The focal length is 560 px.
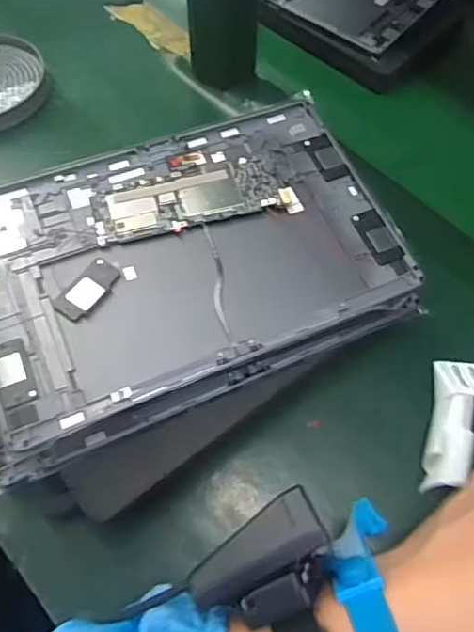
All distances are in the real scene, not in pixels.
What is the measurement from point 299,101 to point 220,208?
11.5 centimetres

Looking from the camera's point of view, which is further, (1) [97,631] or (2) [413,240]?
(2) [413,240]

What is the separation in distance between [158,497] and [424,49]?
49.0cm

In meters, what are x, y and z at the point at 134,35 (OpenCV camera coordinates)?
(-0.104, -0.284, 0.565)

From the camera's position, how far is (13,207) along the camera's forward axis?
0.358 meters

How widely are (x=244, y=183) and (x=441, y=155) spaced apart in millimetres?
233

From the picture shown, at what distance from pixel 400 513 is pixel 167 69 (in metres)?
0.438

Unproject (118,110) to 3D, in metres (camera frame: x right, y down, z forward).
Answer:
(-0.110, -0.192, 0.525)

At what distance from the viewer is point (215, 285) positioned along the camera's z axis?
13.55 inches

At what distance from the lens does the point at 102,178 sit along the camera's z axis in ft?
1.217

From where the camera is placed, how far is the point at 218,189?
0.368 m

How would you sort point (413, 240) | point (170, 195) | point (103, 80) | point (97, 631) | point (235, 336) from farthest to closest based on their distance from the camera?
point (103, 80) → point (413, 240) → point (170, 195) → point (235, 336) → point (97, 631)

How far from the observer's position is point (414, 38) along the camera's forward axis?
0.553 m

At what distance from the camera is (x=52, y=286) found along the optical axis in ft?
1.097

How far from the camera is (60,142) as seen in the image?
0.512 meters

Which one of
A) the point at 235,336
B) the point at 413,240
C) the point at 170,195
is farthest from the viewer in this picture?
the point at 413,240

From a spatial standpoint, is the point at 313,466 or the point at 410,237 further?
the point at 410,237

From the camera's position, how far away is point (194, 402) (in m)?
0.337

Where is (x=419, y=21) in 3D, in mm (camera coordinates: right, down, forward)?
(190, -306, 565)

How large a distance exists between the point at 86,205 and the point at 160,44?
28.3cm

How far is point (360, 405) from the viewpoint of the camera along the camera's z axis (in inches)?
15.00

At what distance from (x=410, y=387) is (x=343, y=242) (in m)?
0.110

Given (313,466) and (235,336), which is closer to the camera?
(235,336)
